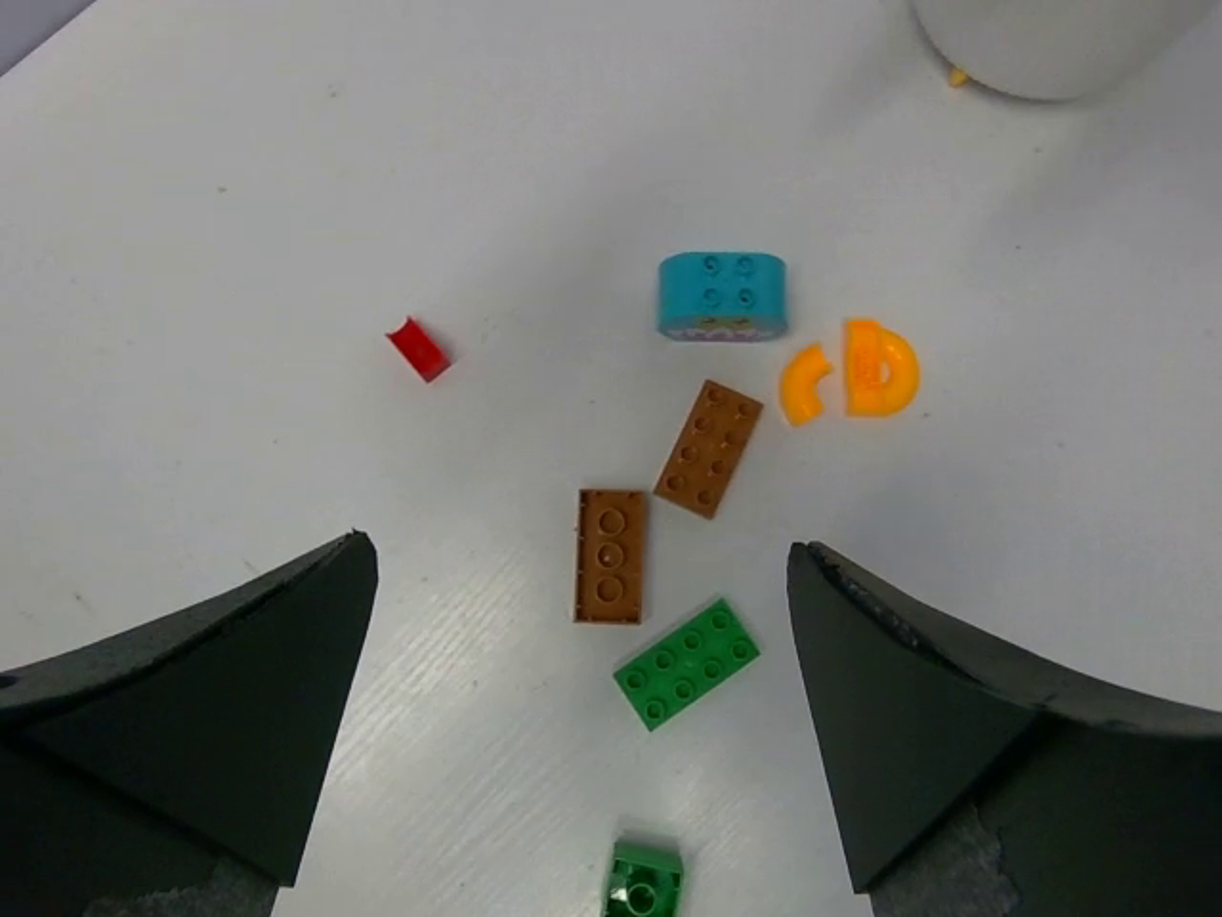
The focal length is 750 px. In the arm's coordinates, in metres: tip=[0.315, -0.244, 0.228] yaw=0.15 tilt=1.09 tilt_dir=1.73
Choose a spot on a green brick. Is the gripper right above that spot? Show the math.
Green brick: pixel (644, 885)
Where the gripper would land: (612, 591)
Gap right in the image ~ 0.015 m
Gap up in the image ~ -0.127 m
Image right, in the arm's axes = (cos(yaw), sin(yaw)) = (cos(0.15), sin(0.15)) = (0.989, 0.149)
Image up, in the arm's axes = (-sin(yaw), cos(yaw)) = (-0.149, 0.989)
Move = gap right * image right + gap up * image up = 0.015 * (0.989, 0.149) + (-0.127) * (-0.149, 0.989) = (0.034, -0.123) m
Goal = tip + move = (0.315, -0.244) + (0.034, -0.123) = (0.349, -0.367) m
Length of the move = sqrt(0.034**2 + (-0.123)**2) = 0.128 m
Lined up (within 0.02 m)? 0.128 >= 0.02, so no
